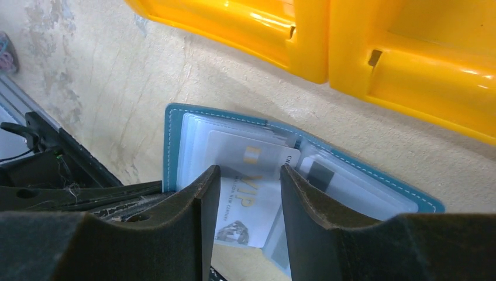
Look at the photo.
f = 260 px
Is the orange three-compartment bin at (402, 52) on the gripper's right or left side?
right
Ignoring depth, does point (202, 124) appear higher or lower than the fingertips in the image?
higher
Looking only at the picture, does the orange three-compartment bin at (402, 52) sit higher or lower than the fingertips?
higher
